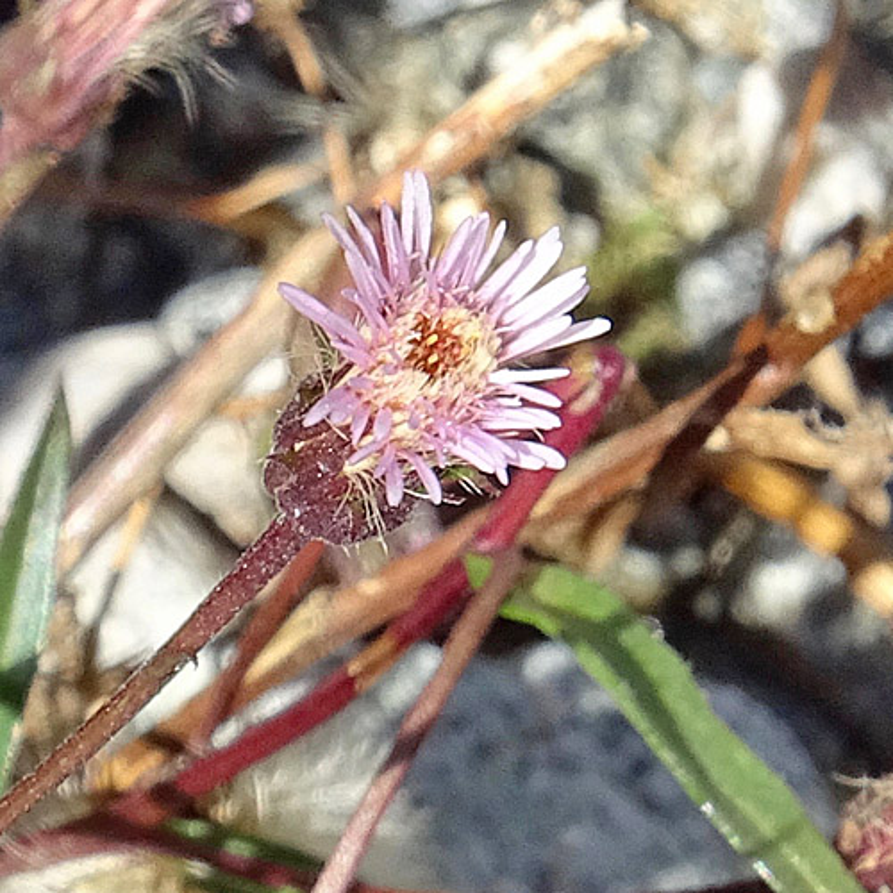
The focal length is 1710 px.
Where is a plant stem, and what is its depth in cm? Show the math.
Pixel: (406, 627)
Edges: (131, 820), (624, 367)
Size in the image = sqrt((624 - 131)^2 + (820 - 367)^2) = 670 px
True size ≈ 3.4 cm
Distance from the camera = focal length * true size / size in the image = 1710 * 3.4 / 670 = 8.7 cm
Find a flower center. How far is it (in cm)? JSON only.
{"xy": [449, 343], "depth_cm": 7.2}
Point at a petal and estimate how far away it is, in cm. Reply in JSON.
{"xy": [417, 215], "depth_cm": 7.4}
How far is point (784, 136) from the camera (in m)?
0.11
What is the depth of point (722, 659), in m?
0.11
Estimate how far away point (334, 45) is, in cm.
10.9
